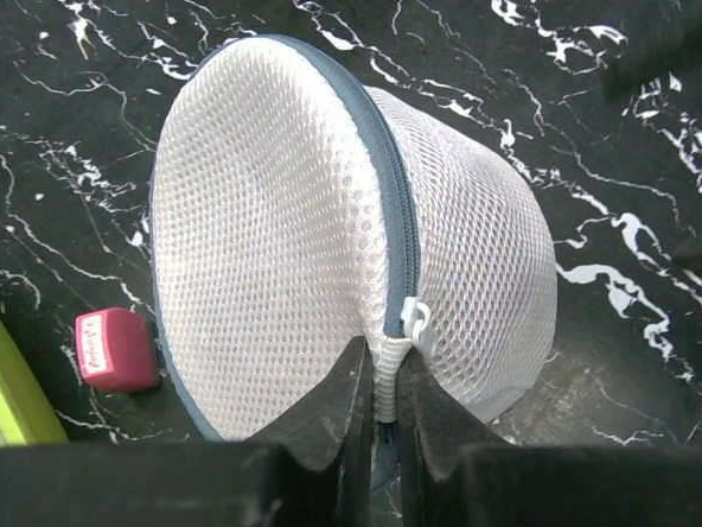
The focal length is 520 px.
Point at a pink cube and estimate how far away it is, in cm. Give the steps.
Position in the image: (110, 331)
Opposite edges: (107, 309), (122, 392)
Apparent size = √((122 - 107)² + (392 - 309)²) = 84 px
Actual size ≈ 4.5 cm
Distance = focal length · actual size / apparent size = 520 · 4.5 / 84 = 27.9 cm
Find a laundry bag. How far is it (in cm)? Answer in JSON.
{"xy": [348, 224], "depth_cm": 12.7}
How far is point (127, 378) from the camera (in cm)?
26.7
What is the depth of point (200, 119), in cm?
17.6
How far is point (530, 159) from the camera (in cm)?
34.3
